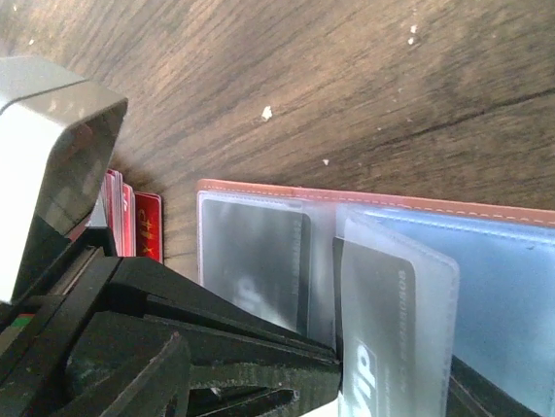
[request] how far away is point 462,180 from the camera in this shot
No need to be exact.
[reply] 10 cm.
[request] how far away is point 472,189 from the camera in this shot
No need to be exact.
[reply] 10 cm.
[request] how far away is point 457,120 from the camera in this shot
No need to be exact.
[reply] 10 cm.
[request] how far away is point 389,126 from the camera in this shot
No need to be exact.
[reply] 12 cm.
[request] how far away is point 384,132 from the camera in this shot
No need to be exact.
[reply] 12 cm.
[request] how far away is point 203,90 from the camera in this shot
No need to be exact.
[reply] 18 cm.
